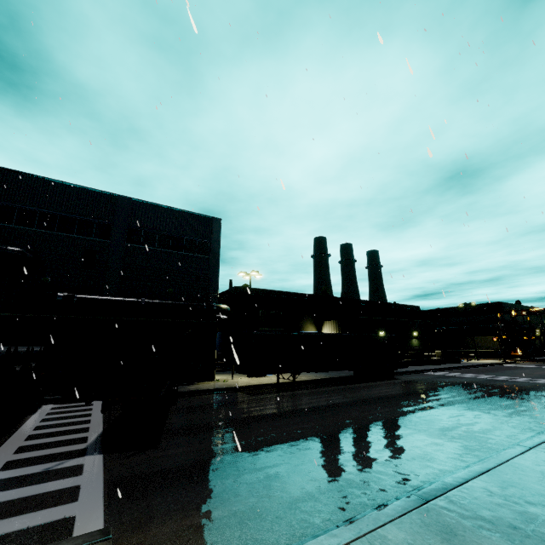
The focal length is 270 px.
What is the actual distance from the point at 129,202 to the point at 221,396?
17123 mm

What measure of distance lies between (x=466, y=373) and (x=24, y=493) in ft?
117

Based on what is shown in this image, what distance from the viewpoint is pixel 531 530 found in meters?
4.26

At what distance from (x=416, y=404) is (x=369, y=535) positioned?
12.3 metres

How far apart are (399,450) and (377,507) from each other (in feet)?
12.0

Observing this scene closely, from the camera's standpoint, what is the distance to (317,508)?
17.5 ft

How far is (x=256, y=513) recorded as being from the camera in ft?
17.0

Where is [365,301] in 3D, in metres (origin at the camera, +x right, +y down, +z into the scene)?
(16.82, 5.15, 49.16)

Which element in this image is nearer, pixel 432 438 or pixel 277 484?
pixel 277 484

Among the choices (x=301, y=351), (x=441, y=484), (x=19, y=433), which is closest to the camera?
(x=441, y=484)

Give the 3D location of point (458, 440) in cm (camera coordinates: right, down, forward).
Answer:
(615, 555, 900)

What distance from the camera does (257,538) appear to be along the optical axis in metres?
4.52

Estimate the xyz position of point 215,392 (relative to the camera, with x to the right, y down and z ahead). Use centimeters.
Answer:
(-393, 817, 1861)

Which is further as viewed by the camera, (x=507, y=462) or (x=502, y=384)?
(x=502, y=384)

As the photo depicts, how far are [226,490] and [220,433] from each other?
164 inches

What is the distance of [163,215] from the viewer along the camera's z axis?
79.3ft

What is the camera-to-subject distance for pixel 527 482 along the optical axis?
5.72m

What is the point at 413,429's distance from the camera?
10.2 m

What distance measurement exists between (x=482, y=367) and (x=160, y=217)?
4370 cm

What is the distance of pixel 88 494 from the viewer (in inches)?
234

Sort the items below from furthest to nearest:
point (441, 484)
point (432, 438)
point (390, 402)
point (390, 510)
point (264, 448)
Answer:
point (390, 402) → point (432, 438) → point (264, 448) → point (441, 484) → point (390, 510)

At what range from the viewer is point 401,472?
6824 mm

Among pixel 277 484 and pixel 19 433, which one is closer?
pixel 277 484
